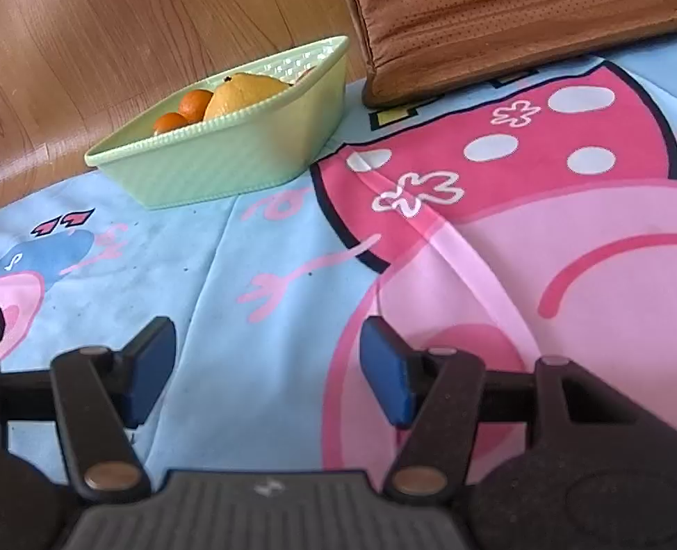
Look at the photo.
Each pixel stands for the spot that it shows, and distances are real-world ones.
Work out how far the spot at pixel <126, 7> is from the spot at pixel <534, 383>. 0.537 m
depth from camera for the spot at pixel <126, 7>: 0.457 m
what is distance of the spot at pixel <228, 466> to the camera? 0.154 m
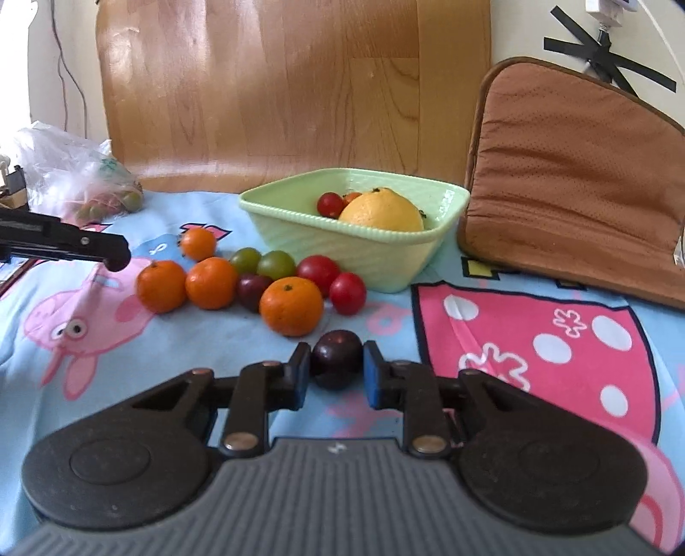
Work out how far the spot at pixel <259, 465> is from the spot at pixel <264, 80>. 0.489 m
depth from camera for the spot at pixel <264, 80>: 0.404 m
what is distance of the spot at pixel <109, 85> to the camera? 0.493 m
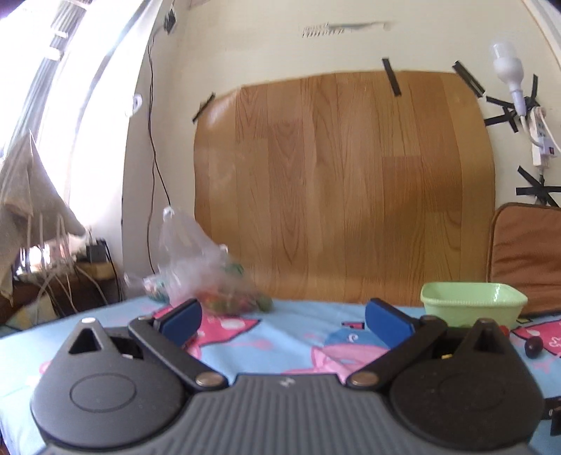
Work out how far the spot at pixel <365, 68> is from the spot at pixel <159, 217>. 0.735 m
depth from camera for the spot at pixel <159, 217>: 0.750 m
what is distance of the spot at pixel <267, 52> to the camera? 0.625 m
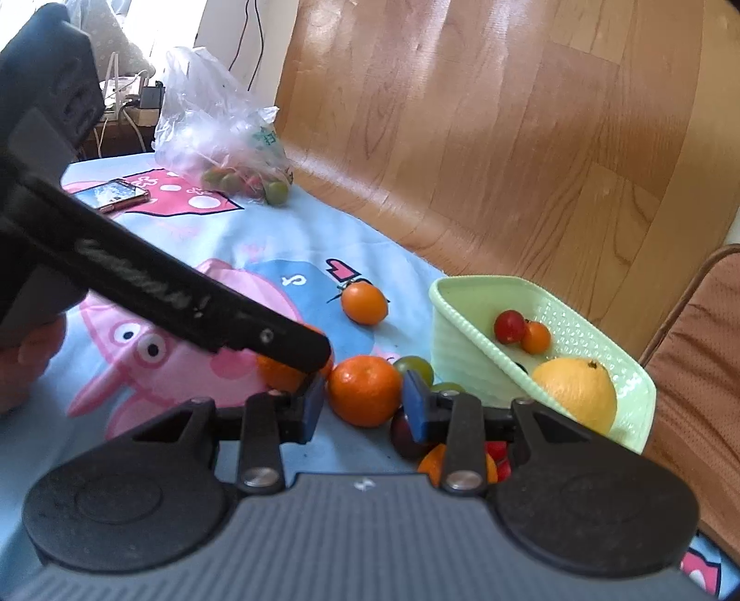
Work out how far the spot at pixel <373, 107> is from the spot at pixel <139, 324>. 0.455 m
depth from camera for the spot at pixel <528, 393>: 0.156 m
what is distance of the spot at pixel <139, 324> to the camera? 0.185 m
